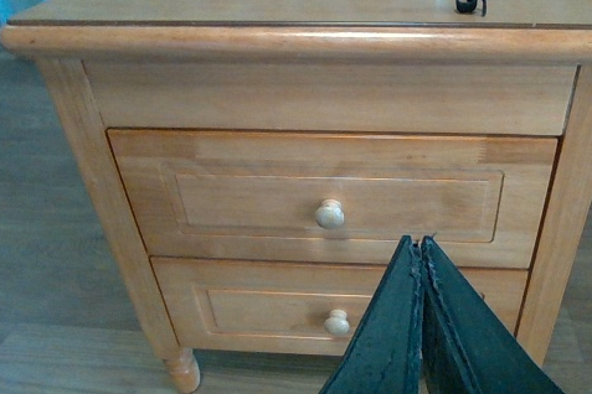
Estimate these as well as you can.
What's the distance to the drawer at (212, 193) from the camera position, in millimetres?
Roughly 456 mm from the viewpoint.
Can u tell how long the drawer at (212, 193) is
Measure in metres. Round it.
around 0.38 m
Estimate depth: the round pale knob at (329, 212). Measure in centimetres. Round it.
44 cm from the camera.
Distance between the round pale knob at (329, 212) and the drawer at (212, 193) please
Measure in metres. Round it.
Roughly 0.11 m.
